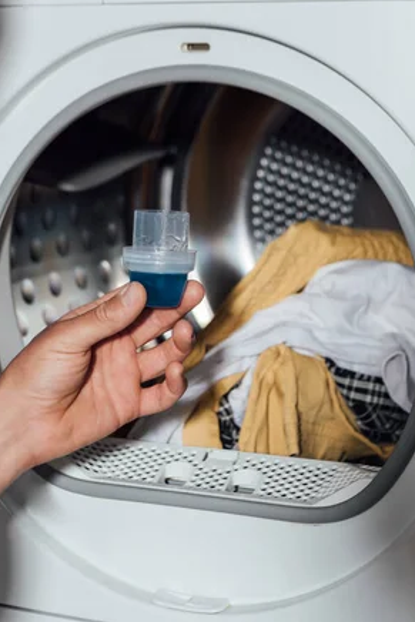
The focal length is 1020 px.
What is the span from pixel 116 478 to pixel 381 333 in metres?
0.36

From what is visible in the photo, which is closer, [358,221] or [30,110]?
[30,110]

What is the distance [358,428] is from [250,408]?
5.1 inches

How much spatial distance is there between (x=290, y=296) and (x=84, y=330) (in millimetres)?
459

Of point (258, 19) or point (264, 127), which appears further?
point (264, 127)

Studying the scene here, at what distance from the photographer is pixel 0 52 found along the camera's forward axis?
105cm

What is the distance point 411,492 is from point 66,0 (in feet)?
1.92

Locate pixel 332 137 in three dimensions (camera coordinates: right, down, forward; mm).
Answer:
(166, -229, 1343)

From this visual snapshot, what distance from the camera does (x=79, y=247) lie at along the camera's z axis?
136 cm

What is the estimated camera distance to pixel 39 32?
1.03m

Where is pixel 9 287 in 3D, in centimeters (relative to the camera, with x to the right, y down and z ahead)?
(-22, -3, 115)

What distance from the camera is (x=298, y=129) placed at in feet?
4.46

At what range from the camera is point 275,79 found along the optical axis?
3.16ft

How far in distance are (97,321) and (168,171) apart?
602 mm

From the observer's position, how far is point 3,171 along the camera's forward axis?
3.44 ft

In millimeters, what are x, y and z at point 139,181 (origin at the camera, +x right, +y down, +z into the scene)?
(-96, -181, 1420)

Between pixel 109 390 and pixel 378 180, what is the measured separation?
0.32 m

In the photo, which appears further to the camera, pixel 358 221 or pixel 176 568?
pixel 358 221

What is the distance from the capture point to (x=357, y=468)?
3.47 ft

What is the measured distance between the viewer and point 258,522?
102 centimetres

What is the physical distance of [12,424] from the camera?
936mm
